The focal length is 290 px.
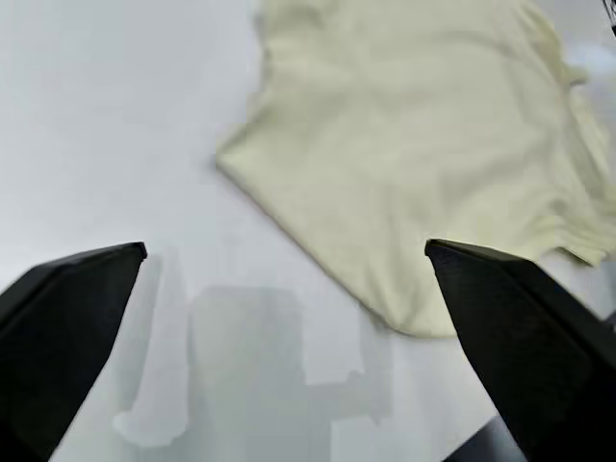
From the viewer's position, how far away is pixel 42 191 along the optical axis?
11.0cm

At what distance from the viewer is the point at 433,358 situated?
17.0 centimetres

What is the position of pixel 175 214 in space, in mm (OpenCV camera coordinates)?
(-58, -13, 128)

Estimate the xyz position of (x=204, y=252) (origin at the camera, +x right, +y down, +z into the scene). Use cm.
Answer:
(-4.6, 0.4, 13.0)

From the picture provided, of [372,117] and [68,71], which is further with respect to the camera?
[372,117]

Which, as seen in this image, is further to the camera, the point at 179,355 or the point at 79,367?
the point at 179,355

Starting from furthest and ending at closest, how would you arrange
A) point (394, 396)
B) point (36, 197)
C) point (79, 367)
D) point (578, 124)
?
point (578, 124) → point (394, 396) → point (36, 197) → point (79, 367)

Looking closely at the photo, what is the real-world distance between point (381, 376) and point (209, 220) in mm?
119

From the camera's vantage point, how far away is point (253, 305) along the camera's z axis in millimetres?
134

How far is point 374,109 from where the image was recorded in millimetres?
199

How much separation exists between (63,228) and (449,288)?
0.453ft

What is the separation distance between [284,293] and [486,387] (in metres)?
0.091

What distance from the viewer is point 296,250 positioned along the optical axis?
148 millimetres

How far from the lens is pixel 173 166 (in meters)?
0.133

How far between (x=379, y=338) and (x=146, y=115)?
0.160 meters

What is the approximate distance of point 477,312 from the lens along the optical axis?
7.3 cm

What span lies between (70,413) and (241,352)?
66mm

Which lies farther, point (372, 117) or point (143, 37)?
point (372, 117)

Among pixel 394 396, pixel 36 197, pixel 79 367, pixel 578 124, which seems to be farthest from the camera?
pixel 578 124

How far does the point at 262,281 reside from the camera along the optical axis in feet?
0.453

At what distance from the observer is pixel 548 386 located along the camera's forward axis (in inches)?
2.12

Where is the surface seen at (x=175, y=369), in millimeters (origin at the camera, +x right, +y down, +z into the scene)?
(-52, 49, 114)

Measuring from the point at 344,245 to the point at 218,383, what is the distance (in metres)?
0.090
